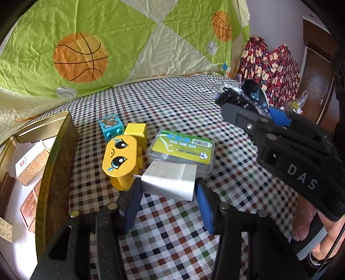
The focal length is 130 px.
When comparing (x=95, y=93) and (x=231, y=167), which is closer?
(x=231, y=167)

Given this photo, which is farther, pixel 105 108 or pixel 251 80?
pixel 105 108

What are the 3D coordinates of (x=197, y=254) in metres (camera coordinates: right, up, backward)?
(0.028, -0.103, -0.093)

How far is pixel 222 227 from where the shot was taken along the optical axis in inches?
2.38

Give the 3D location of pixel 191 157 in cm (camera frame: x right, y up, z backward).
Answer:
(2.6, -1.1, -14.8)

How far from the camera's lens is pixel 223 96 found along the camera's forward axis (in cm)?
11.3

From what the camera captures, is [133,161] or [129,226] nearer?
[129,226]

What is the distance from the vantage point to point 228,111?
11.0 centimetres

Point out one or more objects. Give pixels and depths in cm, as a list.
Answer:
- open gold tin box [58,155]: 12.1 cm
- table [177,226]: 11.6 cm

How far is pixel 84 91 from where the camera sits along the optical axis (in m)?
0.313

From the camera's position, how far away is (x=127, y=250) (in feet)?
0.304

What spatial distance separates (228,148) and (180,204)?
0.396 ft

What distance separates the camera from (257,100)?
114 millimetres

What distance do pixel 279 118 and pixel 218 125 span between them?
13.9 centimetres

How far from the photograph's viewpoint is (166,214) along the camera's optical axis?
12.5 centimetres

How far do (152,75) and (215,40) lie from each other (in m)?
0.326

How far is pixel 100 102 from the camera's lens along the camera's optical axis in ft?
0.965

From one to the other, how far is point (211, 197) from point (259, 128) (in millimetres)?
61
